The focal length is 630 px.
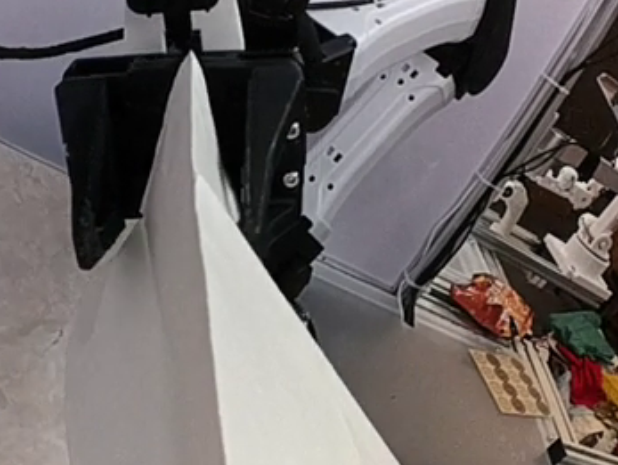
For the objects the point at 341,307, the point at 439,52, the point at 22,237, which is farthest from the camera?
the point at 341,307

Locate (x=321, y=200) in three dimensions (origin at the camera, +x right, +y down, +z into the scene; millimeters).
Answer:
(11, -28, 548)

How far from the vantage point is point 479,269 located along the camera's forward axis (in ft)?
3.64

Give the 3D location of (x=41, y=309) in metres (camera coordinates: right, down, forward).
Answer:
(-0.234, 0.070, 0.520)

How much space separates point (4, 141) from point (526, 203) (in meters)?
1.00

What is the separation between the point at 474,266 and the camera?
1.11 m

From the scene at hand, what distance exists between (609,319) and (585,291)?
2183 millimetres

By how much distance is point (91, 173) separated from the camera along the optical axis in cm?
23.2

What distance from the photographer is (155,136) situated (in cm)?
24.4

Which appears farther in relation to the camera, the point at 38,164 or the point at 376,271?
the point at 376,271

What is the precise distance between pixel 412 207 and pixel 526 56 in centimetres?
24.4

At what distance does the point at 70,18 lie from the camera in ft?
2.22

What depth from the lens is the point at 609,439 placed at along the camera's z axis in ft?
7.48

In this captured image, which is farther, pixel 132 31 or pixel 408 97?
pixel 408 97

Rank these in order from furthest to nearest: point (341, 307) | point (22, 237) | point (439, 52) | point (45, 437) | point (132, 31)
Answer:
point (341, 307) → point (22, 237) → point (439, 52) → point (45, 437) → point (132, 31)

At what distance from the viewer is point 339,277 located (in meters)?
0.83

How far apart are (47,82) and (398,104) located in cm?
44.1

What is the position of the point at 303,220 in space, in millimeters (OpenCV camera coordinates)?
(-5, -11, 539)

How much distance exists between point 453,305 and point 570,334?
213.2 cm

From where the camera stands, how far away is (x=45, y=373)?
0.47 m

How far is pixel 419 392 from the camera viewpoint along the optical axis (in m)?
0.72

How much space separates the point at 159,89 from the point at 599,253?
50.31 inches
